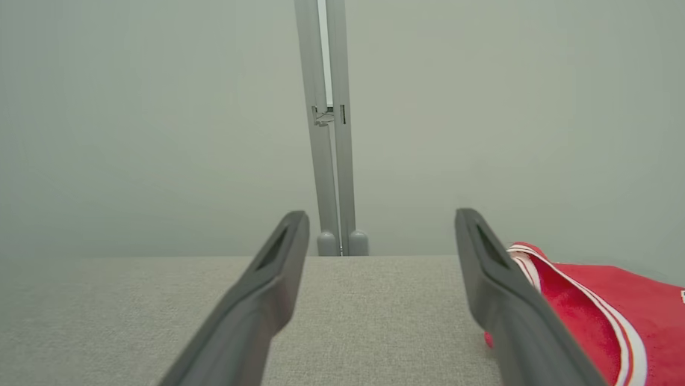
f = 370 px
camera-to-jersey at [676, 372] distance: 218 millimetres
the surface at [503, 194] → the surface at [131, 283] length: 615 millimetres
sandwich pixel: not in this picture
